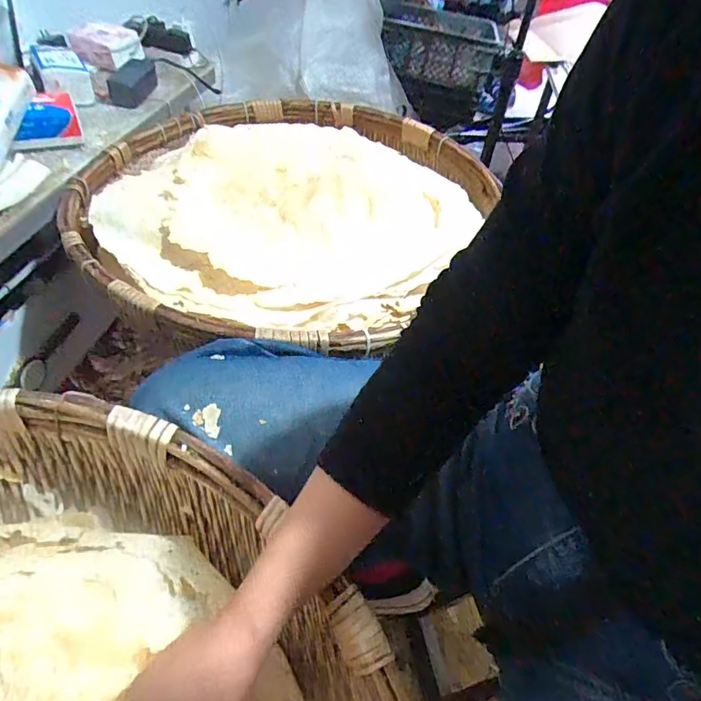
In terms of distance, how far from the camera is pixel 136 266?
631 mm

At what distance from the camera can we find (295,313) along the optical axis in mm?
623

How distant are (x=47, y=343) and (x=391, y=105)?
148.0cm

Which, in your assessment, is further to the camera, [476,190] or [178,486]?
[476,190]

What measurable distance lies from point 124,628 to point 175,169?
2.102 feet

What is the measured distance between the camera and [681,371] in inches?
12.72

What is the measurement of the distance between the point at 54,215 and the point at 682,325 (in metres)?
0.75

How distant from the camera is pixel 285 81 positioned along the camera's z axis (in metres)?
1.60

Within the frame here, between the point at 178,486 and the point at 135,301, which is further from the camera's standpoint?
the point at 135,301

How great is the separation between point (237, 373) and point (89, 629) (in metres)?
0.25

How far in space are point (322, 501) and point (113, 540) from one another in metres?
0.25

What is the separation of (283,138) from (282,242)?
31.5 centimetres

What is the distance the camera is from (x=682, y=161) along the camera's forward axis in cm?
27.7

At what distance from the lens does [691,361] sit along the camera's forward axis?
0.32m

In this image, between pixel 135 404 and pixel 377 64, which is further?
pixel 377 64

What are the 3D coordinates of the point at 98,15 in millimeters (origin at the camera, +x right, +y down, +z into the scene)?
(-526, -700, 1010)

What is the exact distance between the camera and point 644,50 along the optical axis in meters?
0.24

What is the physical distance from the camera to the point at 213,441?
439 millimetres

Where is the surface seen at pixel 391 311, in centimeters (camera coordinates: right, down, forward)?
(5.6, -5.3, 66.3)

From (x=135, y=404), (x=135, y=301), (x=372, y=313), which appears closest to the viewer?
(x=135, y=404)

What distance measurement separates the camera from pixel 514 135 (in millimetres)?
1544

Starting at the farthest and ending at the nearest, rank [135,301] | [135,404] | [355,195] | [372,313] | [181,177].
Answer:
[355,195] → [181,177] → [372,313] → [135,301] → [135,404]

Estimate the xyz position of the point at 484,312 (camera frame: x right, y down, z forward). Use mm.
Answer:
(98, -28, 354)
